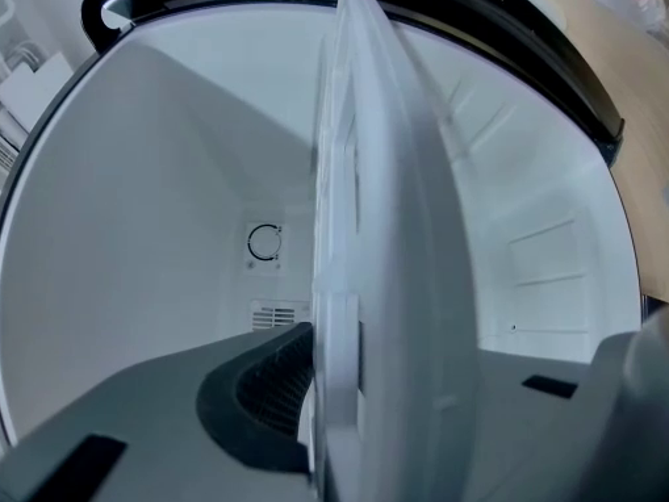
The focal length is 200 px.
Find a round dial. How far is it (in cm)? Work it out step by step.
Location: (266, 243)
Edges: (264, 224), (264, 260)
Apparent size = 260 − 224 = 36 px
Real size ≈ 4.1 cm
Depth = focal length × real size ÷ apparent size = 200 × 4.1 ÷ 36 = 22.8 cm
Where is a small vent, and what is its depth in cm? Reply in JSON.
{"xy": [280, 318], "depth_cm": 19.5}
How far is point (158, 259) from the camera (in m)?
0.13
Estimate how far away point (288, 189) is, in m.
0.19
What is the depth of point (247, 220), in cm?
21.2
